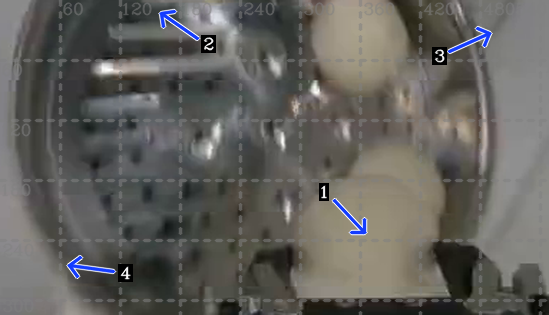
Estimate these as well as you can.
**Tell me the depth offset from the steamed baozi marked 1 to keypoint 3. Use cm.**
roughly 38.7 cm

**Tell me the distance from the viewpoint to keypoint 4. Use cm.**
roughly 26.9 cm

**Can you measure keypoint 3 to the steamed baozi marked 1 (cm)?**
roughly 49.8 cm

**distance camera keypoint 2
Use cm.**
roughly 32.6 cm

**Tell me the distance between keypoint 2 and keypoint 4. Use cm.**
roughly 16.8 cm

